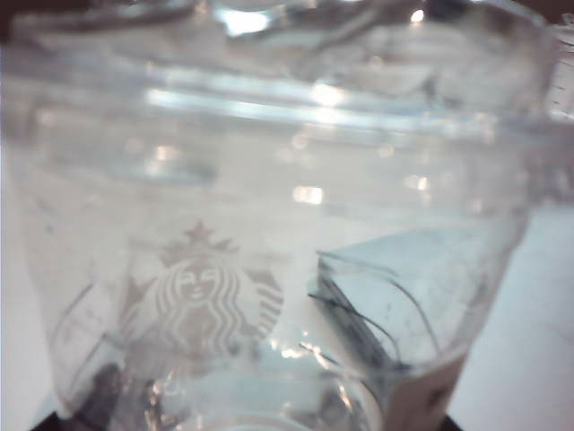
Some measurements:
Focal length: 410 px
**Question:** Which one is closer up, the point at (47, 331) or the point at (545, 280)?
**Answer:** the point at (47, 331)

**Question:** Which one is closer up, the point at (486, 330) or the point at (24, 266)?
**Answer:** the point at (486, 330)

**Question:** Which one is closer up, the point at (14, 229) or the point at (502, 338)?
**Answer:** the point at (502, 338)

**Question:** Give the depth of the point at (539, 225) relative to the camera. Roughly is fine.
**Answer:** roughly 25 centimeters

